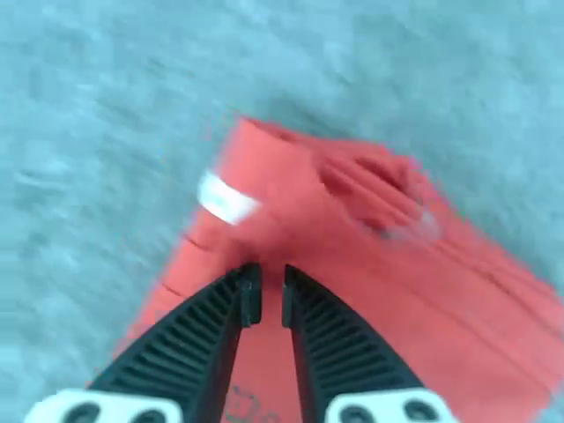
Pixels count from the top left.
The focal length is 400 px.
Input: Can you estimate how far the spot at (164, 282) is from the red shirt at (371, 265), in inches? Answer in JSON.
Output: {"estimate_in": 2.8}
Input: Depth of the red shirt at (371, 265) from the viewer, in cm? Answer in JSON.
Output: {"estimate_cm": 14.1}
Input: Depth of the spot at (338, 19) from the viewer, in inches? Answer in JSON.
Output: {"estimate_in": 5.1}
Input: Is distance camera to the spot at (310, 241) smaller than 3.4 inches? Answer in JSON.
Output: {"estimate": false}
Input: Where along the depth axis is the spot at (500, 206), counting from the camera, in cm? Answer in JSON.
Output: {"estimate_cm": 15.6}
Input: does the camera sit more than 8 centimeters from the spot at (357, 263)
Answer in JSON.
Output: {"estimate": true}
